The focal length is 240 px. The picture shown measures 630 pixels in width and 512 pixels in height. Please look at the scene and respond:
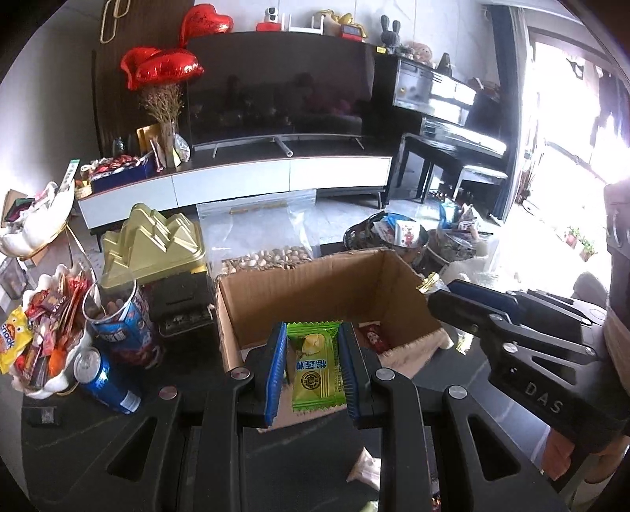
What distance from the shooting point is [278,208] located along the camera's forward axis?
397 mm

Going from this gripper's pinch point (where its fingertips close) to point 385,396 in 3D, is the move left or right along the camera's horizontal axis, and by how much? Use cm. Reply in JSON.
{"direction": "right", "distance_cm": 2.5}

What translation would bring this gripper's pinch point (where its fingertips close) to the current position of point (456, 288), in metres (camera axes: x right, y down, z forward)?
(0.098, -0.021, 0.012)

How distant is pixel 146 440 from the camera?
0.153ft

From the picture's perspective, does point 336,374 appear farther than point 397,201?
No

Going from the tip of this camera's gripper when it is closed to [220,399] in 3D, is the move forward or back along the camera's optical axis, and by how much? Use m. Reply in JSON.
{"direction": "back", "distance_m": 0.065}

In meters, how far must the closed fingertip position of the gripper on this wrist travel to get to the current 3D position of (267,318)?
0.209

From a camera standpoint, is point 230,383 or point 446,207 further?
point 446,207

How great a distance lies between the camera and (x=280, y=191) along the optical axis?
1318mm

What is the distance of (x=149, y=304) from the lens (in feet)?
0.983

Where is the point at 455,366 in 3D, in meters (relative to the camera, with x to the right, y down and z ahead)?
(0.249, 0.170, 0.341)

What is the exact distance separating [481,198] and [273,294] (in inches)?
91.91

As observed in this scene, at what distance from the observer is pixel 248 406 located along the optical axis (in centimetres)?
6.8

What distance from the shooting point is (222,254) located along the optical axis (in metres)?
0.406

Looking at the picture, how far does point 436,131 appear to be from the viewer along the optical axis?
1185 mm

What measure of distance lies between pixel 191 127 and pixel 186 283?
1.264 metres

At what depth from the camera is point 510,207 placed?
5.182 feet

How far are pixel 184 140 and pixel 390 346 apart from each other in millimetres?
1447

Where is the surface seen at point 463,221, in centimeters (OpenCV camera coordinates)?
(38.1, -11.7, 51.8)

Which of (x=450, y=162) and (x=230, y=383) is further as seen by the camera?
(x=450, y=162)

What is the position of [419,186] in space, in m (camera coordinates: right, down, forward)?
(0.892, -0.672, 1.784)

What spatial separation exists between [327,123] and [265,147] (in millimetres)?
443

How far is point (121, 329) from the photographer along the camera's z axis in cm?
23.1

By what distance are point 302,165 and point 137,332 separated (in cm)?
119.9

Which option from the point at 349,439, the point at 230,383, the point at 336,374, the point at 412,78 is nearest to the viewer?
the point at 230,383

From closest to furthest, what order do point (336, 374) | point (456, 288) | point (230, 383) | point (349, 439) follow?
point (230, 383), point (336, 374), point (456, 288), point (349, 439)

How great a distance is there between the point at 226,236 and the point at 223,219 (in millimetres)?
32
